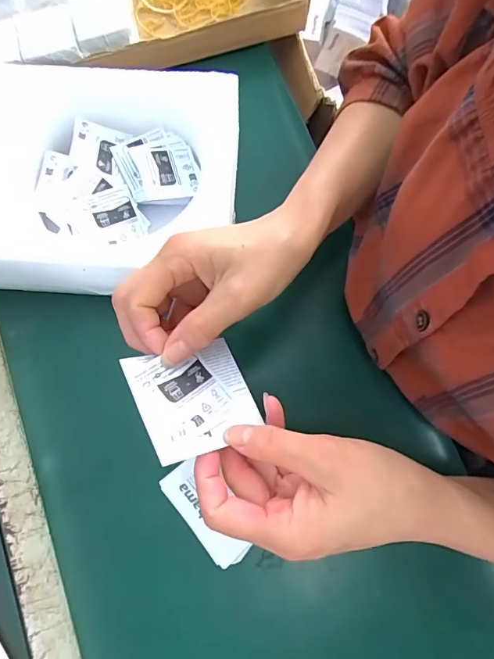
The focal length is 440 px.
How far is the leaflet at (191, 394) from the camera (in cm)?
26.9
